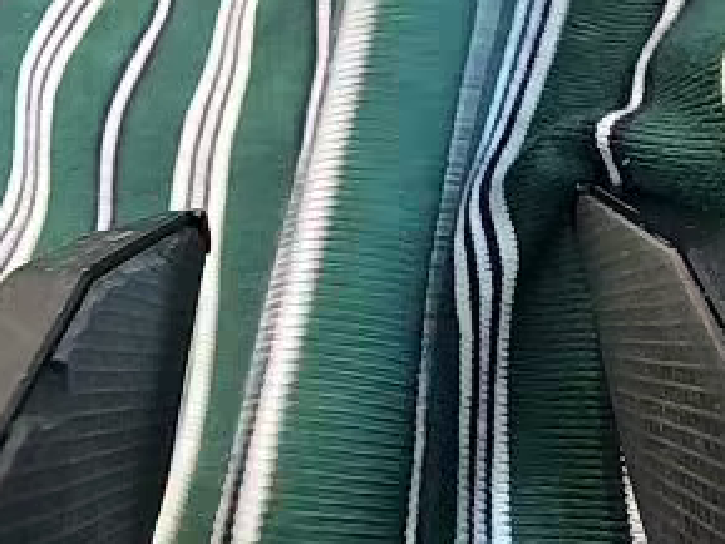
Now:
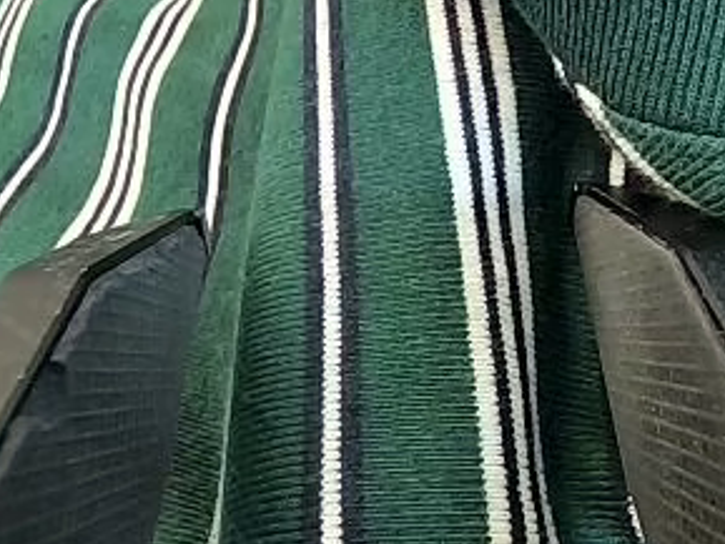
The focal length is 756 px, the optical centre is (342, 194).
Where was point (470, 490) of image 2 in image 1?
moved
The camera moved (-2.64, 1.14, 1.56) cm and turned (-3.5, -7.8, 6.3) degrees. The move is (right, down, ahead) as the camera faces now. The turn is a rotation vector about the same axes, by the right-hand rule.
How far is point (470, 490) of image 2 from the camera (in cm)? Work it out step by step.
Same point in image 1: it moved, so can't triangulate
Depth ≈ 8.8 cm
